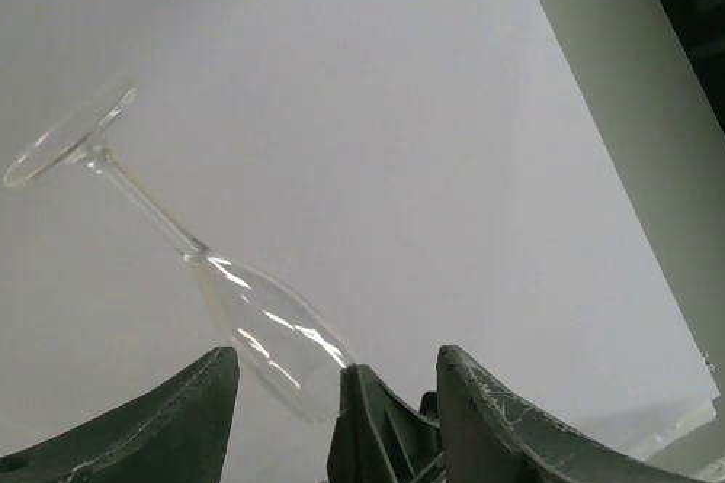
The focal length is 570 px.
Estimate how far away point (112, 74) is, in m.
0.66
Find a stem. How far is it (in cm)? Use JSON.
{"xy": [100, 160], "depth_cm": 66.5}
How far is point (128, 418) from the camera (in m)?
0.09
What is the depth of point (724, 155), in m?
2.10
